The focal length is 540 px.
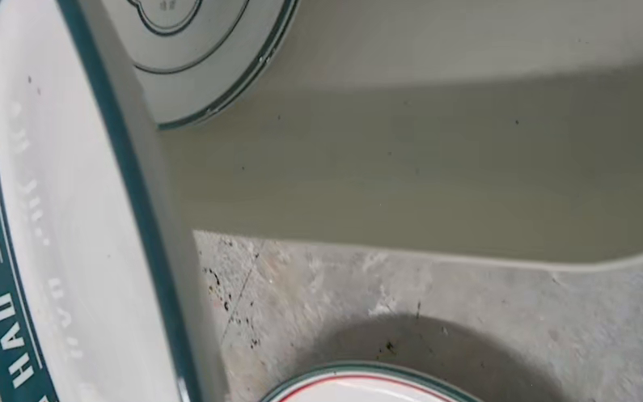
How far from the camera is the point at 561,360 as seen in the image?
0.821 ft

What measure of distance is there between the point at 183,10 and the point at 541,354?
0.764 ft

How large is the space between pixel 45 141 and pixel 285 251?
17.3cm

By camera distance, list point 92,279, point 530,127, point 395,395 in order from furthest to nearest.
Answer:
point 395,395
point 530,127
point 92,279

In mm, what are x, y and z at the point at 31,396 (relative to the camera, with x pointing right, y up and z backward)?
(-110, -69, -196)

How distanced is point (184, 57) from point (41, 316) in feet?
0.518

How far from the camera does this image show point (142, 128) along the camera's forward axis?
0.221 ft

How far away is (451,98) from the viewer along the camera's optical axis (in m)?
0.253

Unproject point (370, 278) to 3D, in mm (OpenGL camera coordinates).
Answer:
(22, -35, -284)

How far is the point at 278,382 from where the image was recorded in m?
0.315

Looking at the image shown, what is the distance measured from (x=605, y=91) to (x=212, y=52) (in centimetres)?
17.5

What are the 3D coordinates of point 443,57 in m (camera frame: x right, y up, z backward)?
(0.052, 0.061, -0.253)

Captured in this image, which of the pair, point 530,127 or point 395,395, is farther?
point 395,395

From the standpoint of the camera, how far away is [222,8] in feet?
0.904

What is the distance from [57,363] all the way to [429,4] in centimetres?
20.8

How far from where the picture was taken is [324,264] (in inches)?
11.62

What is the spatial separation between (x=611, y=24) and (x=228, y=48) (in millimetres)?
163

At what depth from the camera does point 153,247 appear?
63 millimetres

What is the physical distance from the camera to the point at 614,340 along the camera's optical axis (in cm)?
24.1

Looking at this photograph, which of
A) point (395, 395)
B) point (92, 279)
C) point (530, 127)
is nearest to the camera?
point (92, 279)

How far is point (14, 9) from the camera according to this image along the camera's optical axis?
125 mm

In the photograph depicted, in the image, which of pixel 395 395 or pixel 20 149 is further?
pixel 395 395
